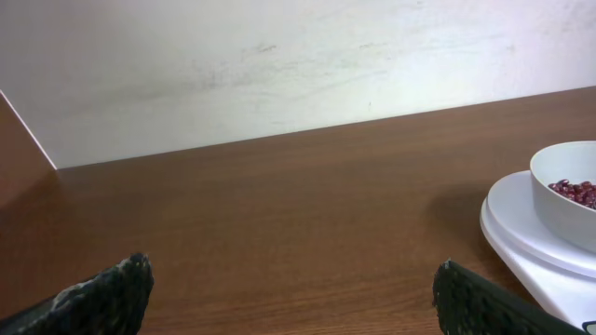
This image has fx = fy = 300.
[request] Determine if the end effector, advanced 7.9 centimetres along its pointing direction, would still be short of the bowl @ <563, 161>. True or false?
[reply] True
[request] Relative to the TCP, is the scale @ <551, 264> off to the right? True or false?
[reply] True
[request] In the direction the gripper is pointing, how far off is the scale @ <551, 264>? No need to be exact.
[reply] 11 centimetres
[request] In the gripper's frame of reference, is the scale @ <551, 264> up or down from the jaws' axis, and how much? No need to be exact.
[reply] Down by 10 centimetres
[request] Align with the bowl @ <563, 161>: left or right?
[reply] Right
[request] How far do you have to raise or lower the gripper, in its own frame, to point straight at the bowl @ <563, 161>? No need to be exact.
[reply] Down by 5 centimetres
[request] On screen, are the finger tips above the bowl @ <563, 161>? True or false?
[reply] False
